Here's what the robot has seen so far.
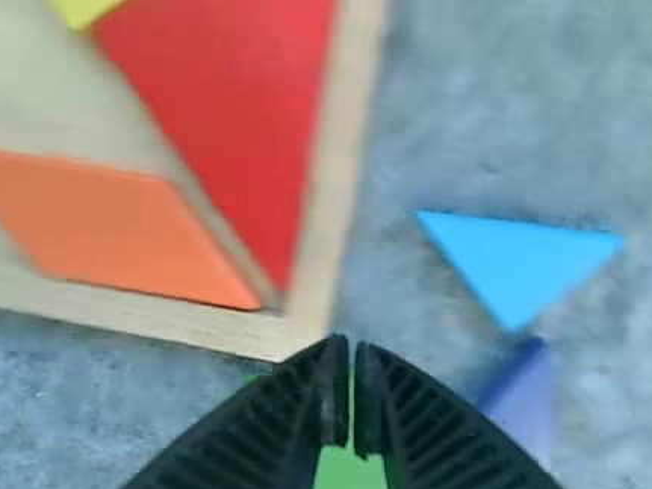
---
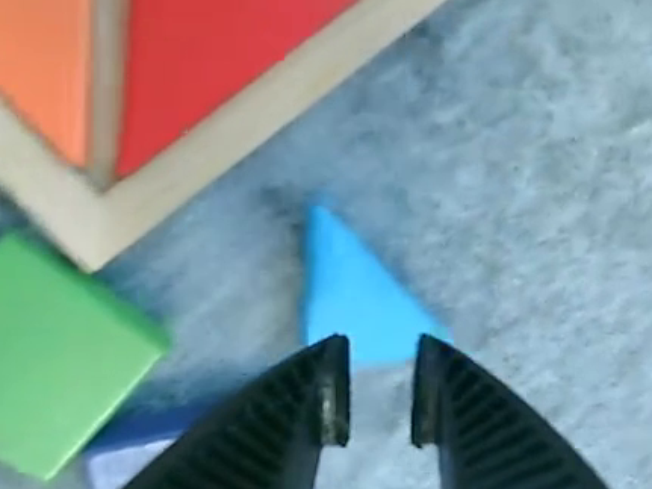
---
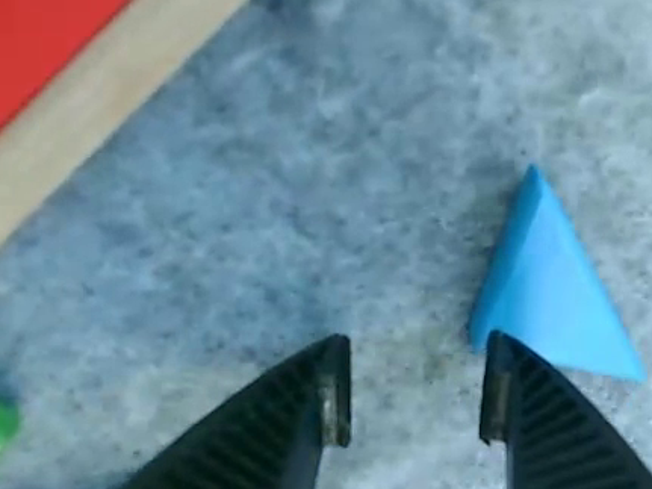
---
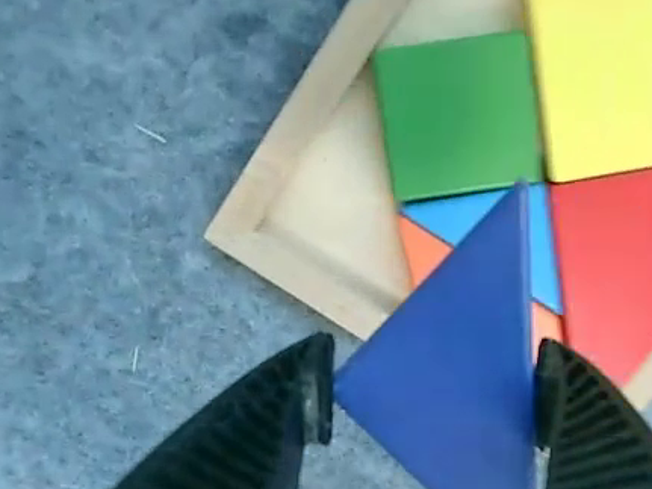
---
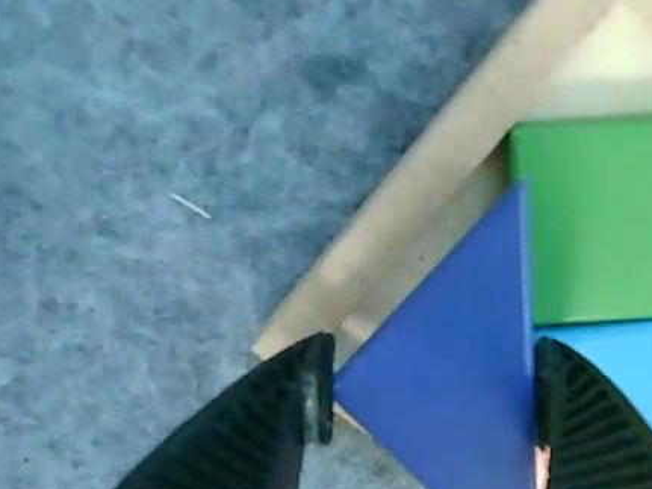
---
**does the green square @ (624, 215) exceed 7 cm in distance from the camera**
yes

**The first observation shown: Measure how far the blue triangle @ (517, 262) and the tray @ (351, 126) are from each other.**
4.7 cm

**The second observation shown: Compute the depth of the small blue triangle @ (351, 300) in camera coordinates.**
13.5 cm

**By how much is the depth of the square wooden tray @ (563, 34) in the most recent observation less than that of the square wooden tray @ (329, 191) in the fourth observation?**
6.8 cm

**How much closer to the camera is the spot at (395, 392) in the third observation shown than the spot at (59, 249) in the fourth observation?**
8.3 cm

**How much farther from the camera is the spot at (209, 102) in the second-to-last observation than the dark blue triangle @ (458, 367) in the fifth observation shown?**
6.2 cm

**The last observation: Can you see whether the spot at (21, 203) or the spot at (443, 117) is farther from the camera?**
the spot at (21, 203)

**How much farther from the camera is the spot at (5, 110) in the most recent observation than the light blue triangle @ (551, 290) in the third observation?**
3.2 cm

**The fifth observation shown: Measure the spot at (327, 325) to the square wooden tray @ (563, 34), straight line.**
6.4 cm

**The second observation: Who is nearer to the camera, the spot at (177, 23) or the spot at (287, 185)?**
the spot at (177, 23)

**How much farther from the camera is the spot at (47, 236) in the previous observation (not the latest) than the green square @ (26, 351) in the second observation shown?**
6.0 cm

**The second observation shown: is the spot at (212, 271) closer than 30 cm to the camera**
yes

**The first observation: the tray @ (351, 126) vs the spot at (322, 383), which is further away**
the tray @ (351, 126)

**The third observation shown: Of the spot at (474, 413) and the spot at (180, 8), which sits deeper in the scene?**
the spot at (474, 413)

